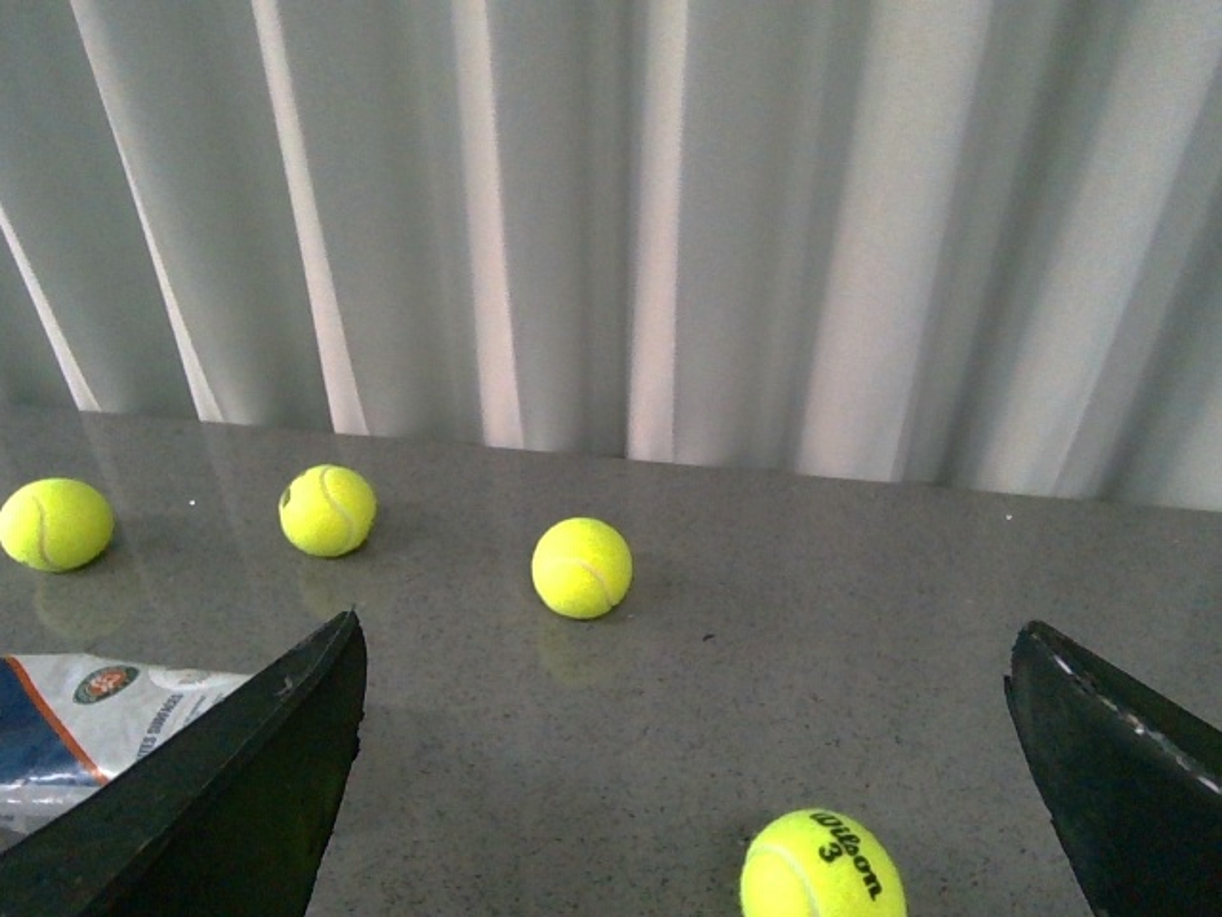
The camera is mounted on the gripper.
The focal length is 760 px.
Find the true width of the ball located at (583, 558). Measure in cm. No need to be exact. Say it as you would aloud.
Seven centimetres.
